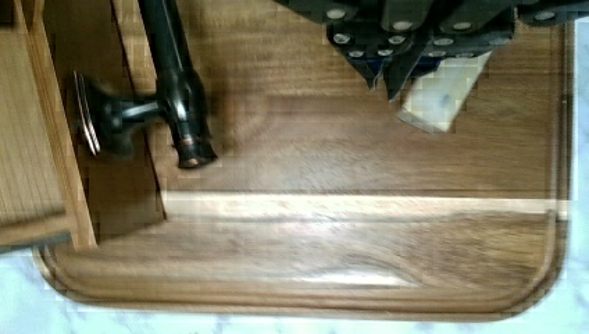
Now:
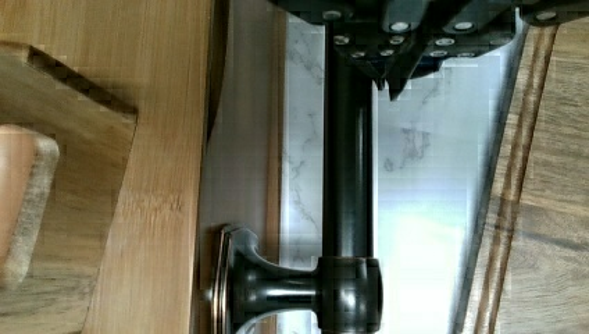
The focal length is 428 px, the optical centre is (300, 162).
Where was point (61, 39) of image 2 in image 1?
out of view
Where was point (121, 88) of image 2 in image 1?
out of view
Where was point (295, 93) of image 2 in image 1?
out of view
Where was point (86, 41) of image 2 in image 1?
out of view
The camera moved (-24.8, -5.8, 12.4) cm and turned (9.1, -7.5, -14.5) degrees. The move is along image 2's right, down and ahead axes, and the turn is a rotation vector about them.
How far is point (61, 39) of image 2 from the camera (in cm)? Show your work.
Match in image 1: out of view, so can't triangulate
Depth by eye ≈ 16.2 cm
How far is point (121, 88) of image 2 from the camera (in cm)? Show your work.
Match in image 1: out of view, so can't triangulate
Depth by eye ≈ 15.3 cm
